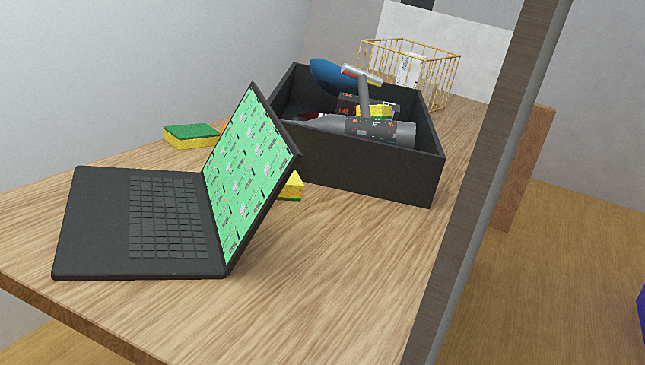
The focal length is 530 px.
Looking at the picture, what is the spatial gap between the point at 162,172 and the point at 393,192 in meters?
0.472

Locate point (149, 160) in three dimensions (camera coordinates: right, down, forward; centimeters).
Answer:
(-35.0, -4.4, 108.1)

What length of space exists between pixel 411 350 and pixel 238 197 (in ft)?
1.464

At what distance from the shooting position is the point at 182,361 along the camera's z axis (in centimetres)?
61.7

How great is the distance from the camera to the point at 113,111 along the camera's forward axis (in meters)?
1.541

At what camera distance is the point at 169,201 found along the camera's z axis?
0.921 metres

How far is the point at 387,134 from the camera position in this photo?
3.704 ft

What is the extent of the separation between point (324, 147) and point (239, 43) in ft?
3.510

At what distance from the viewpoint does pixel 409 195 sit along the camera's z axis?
3.729ft

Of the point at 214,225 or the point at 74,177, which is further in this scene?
the point at 74,177

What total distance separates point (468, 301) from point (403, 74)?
98.2 cm

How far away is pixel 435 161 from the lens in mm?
1102

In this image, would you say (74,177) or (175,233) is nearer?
(175,233)

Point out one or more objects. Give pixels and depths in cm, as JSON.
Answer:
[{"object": "bowl", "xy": [332, 77], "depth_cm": 144.9}, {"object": "laptop", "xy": [177, 207], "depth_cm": 90.9}, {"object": "sponge", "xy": [377, 112], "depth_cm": 127.6}]

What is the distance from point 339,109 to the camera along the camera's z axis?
147.3cm

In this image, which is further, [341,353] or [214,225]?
[214,225]

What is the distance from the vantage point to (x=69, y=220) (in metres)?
0.809

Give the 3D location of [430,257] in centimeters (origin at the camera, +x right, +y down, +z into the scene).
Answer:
(19.3, 13.4, 95.7)
